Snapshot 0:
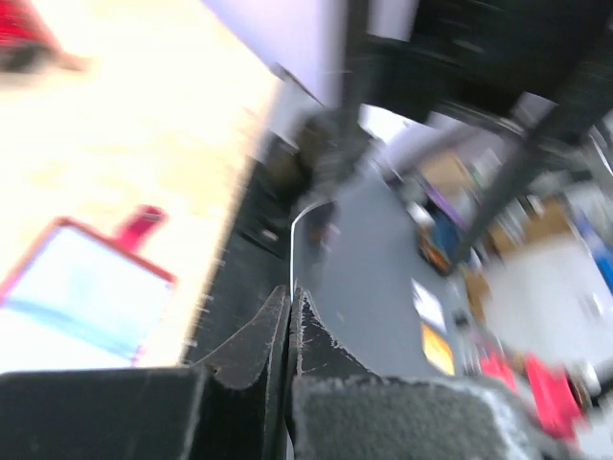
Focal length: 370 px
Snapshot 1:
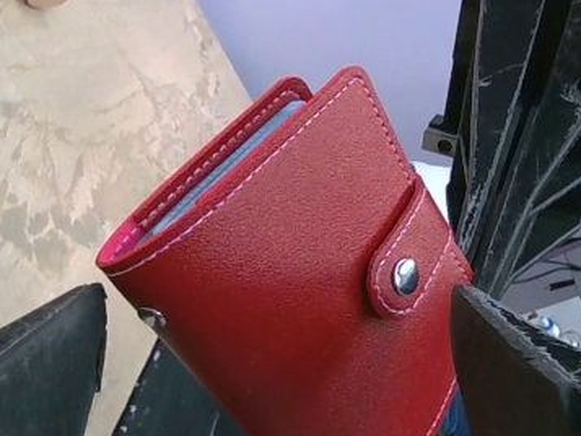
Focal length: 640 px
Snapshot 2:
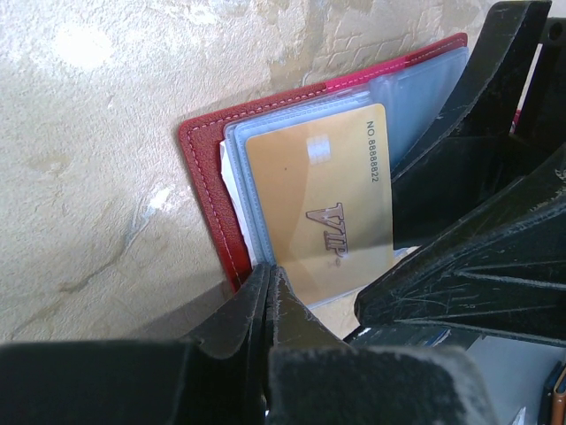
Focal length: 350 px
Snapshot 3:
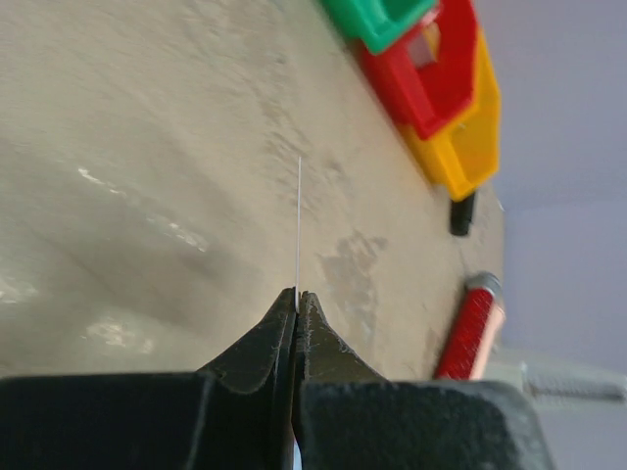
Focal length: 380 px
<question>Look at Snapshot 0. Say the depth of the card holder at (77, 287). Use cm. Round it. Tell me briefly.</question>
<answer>Roughly 28 cm from the viewpoint.</answer>
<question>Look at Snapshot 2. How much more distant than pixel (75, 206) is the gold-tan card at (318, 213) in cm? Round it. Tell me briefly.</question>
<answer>Looks like 4 cm.</answer>
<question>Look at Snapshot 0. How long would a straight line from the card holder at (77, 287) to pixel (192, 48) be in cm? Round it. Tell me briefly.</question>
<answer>38 cm or so.</answer>
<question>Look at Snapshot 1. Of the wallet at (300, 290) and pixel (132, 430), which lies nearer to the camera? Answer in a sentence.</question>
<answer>It looks like the wallet at (300, 290) is nearer.</answer>
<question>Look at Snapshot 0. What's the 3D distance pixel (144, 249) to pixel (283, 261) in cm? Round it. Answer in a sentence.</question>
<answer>My estimate is 17 cm.</answer>
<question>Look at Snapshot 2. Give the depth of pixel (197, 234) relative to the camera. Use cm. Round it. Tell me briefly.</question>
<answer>Looks like 13 cm.</answer>
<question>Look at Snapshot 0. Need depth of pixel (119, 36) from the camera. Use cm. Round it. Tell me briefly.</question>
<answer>42 cm from the camera.</answer>
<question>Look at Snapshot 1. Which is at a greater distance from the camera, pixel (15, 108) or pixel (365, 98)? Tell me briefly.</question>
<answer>Probably pixel (15, 108).</answer>
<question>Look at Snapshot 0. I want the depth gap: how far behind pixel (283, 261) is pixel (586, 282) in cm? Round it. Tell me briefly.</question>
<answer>About 196 cm.</answer>
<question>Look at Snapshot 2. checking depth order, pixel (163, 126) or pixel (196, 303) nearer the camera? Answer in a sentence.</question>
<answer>That's pixel (163, 126).</answer>
